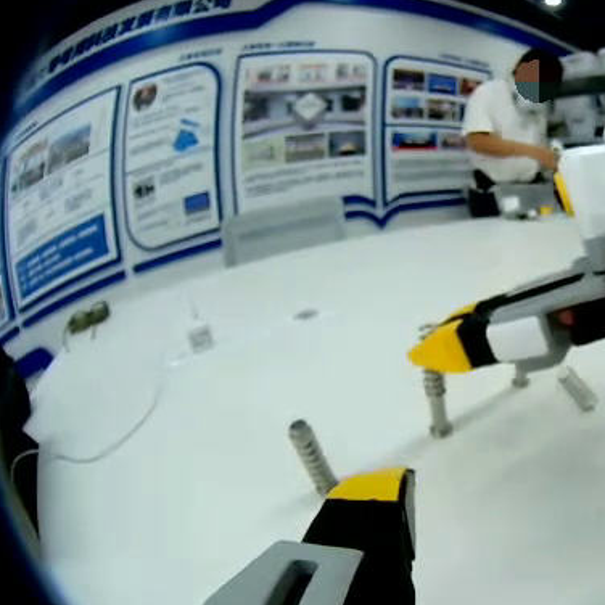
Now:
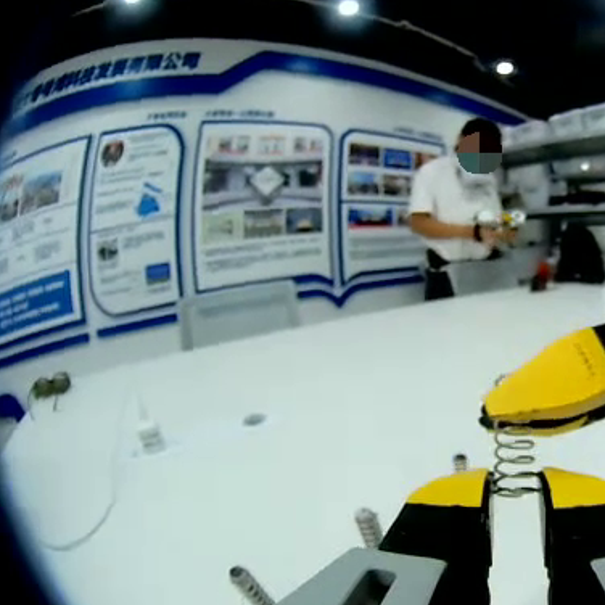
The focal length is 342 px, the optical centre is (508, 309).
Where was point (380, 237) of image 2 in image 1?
[424, 159]
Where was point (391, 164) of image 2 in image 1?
[436, 89]
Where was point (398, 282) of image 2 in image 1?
[440, 204]
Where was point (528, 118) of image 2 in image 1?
[576, 50]
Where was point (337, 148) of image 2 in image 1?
[380, 74]
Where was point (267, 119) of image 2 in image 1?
[308, 49]
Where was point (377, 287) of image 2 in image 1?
[419, 208]
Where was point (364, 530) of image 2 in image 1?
[428, 388]
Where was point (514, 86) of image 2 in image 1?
[561, 18]
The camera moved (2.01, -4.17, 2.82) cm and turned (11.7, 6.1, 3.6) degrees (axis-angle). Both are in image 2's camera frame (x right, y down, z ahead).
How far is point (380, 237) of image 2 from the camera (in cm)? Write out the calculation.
In image 1: (424, 159)
Lens distortion: too large to triangulate
Depth by eye: about 233.1 cm
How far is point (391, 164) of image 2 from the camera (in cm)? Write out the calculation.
In image 1: (436, 89)
Lens distortion: too large to triangulate
Depth by eye: about 230.6 cm
